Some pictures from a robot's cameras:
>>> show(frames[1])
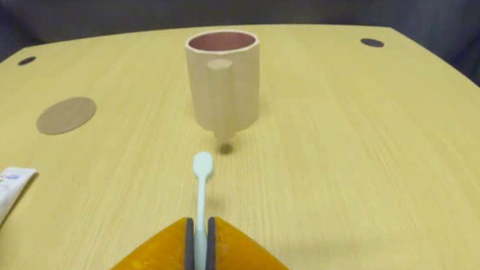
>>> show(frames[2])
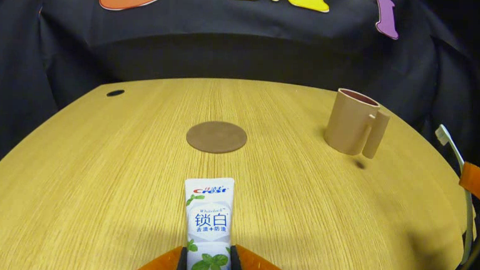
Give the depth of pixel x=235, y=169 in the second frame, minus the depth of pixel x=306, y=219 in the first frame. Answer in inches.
1.6
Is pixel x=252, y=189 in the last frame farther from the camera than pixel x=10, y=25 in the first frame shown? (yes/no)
No
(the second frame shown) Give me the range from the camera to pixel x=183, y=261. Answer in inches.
4.0
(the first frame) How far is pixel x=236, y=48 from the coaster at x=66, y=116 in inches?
9.8
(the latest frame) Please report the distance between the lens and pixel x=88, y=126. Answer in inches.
12.4
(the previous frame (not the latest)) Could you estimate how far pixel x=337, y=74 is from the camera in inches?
15.8
